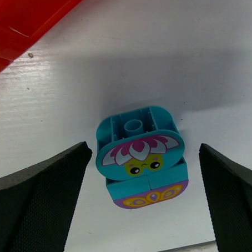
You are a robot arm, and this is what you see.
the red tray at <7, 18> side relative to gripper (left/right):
left
